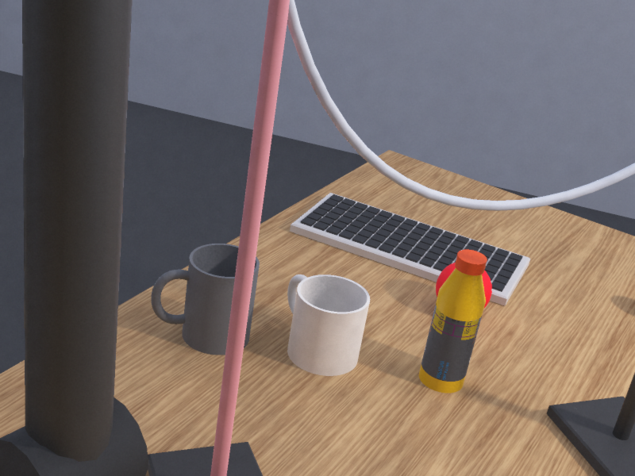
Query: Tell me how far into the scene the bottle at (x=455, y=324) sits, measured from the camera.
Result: approx. 94.8cm
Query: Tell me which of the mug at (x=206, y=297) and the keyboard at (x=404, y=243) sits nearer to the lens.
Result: the mug
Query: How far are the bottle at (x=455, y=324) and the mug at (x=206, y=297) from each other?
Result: approx. 25.4cm
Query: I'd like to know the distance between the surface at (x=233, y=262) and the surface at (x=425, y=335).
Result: approx. 24.1cm
